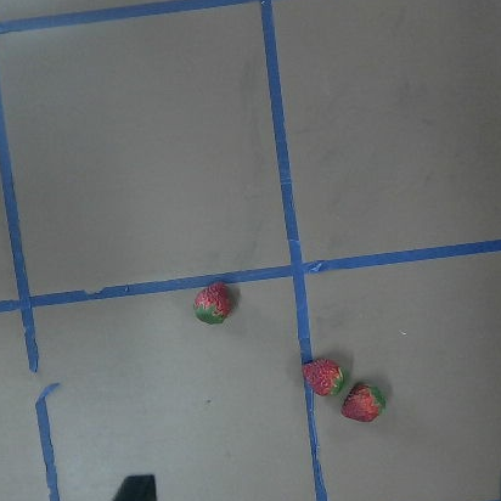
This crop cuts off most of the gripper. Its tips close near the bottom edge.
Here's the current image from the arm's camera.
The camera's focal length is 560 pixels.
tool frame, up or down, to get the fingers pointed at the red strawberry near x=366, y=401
down
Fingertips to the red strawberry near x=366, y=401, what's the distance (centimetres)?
32.9 cm
